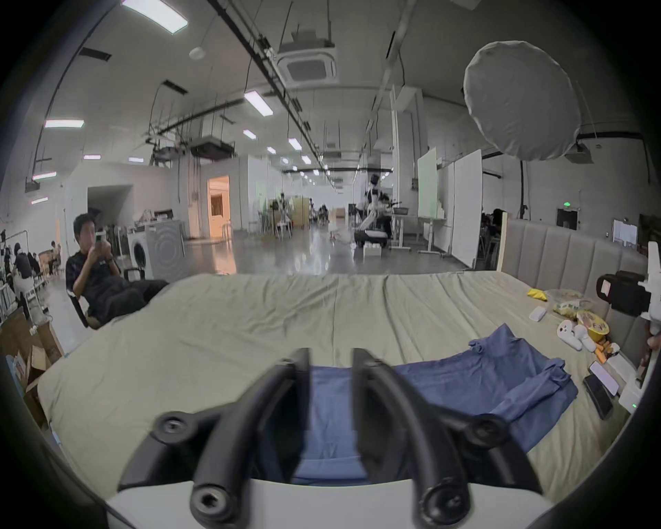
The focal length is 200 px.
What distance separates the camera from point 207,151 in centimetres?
485.3

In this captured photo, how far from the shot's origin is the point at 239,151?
602.9cm

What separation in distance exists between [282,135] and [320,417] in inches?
311.78

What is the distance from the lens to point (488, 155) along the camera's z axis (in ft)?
17.50

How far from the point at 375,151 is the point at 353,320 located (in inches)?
283.87

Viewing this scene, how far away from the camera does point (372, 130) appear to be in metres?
5.84

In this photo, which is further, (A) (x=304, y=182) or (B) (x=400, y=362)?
(A) (x=304, y=182)

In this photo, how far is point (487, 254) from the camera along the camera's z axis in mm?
2977

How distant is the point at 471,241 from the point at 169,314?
3.27 m

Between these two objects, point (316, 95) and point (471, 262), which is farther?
point (316, 95)

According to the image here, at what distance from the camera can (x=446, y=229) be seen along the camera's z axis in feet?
10.84

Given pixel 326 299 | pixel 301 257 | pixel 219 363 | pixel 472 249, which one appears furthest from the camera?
pixel 301 257

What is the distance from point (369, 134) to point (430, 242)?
4.90m

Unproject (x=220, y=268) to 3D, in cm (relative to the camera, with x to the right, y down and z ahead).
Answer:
(-187.2, 5.7, 300.3)

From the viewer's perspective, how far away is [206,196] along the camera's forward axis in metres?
5.93

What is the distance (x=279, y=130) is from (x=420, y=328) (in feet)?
25.10

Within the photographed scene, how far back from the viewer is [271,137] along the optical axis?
609.9 centimetres

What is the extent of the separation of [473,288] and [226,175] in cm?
746.1

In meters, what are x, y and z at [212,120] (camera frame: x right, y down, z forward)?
(-3.949, -4.840, 4.563)

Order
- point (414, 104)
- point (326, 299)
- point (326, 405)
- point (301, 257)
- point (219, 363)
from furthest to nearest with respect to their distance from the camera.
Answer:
point (414, 104)
point (301, 257)
point (326, 299)
point (219, 363)
point (326, 405)

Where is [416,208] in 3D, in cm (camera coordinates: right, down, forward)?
(242.8, -162.1, 510.7)

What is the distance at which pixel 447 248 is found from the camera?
10.863ft

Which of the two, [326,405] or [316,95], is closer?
[326,405]
